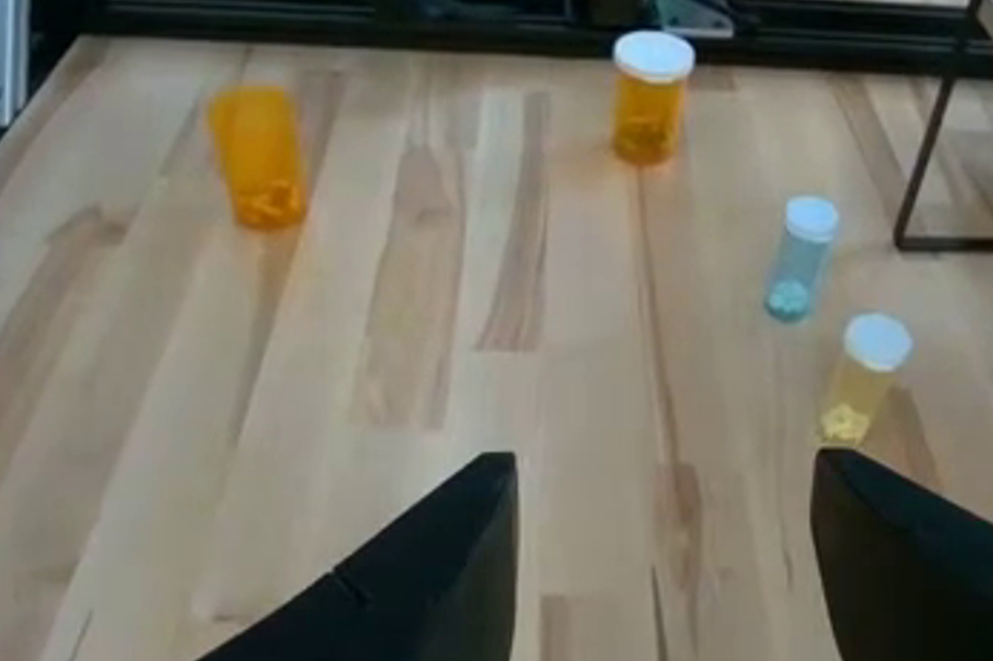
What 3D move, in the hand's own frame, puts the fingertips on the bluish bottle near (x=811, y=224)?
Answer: The fingertips will meet the bluish bottle near (x=811, y=224) after a gripper-frame move of 0.09 m to the right, 0.05 m down and 0.33 m forward.
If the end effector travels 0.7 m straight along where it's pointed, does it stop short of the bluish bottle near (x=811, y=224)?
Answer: no
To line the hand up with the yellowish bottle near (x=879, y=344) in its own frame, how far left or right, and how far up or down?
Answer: The in-plane displacement from the gripper axis to the yellowish bottle near (x=879, y=344) amounts to 0.11 m to the right and 0.08 m down.
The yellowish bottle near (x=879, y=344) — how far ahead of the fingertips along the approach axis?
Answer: 0.26 m.
